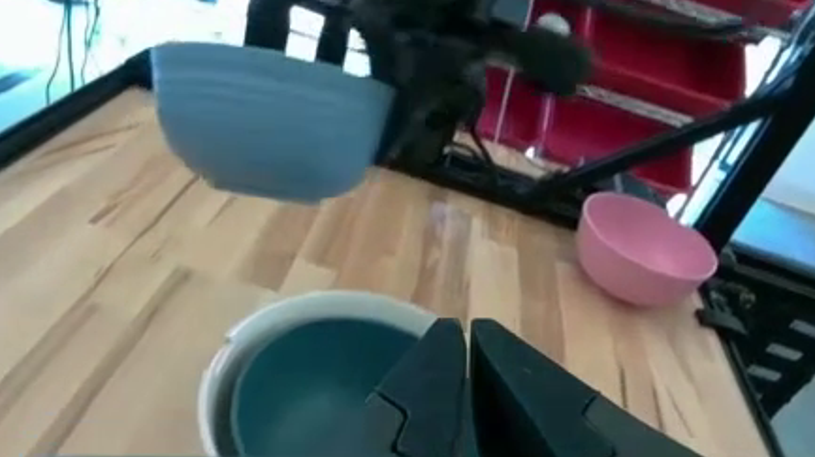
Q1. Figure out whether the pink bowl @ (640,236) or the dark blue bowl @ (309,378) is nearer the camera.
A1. the dark blue bowl

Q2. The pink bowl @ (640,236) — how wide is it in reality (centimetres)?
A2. 13.0 centimeters, roughly.

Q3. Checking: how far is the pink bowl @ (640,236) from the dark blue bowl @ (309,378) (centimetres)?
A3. I get 47.8 centimeters.

